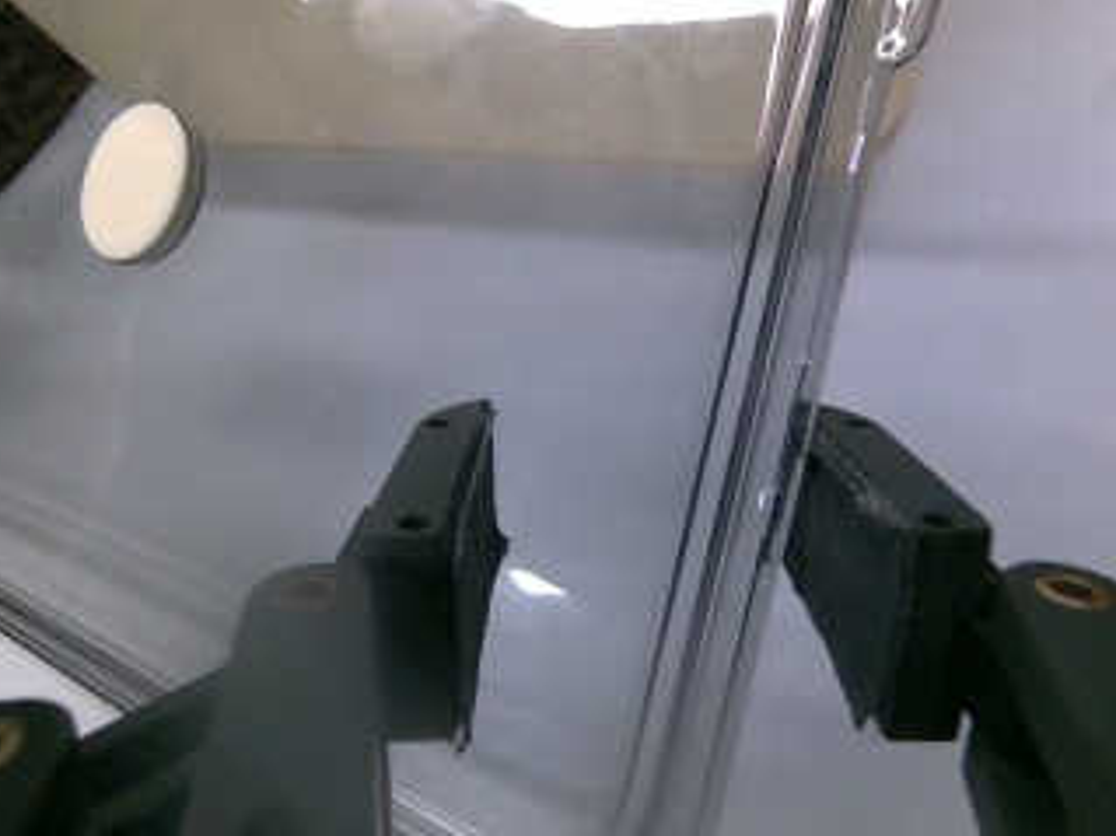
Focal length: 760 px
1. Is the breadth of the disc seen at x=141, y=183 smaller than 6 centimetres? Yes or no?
Yes
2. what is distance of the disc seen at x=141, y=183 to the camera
26.0 centimetres
